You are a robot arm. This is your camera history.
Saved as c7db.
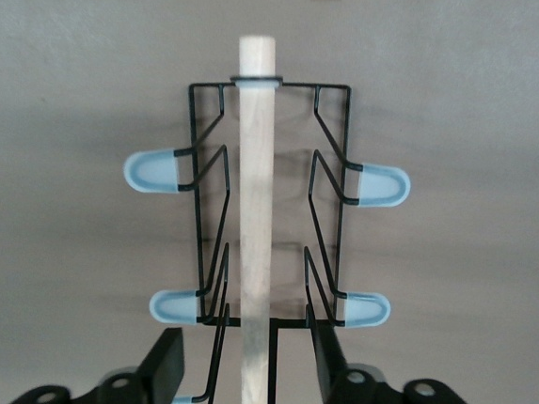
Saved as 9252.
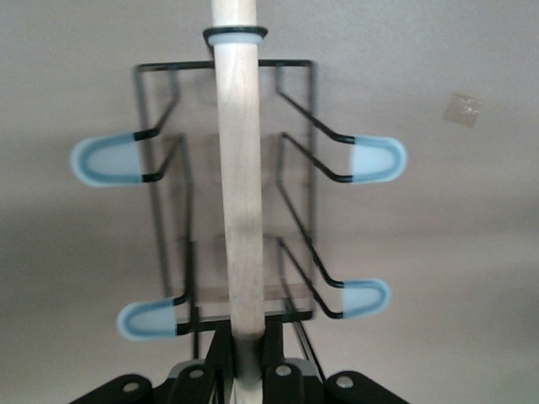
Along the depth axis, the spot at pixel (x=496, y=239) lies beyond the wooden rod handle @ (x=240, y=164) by 22.9 centimeters.
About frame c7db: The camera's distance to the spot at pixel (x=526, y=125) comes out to 30.2 centimeters.
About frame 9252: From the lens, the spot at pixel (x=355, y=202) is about 32.8 centimeters away.
